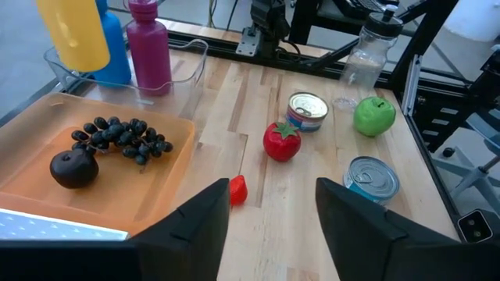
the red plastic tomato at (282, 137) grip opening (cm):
6
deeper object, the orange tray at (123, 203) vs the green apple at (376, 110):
green apple
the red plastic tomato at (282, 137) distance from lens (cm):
42
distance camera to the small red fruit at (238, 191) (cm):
37
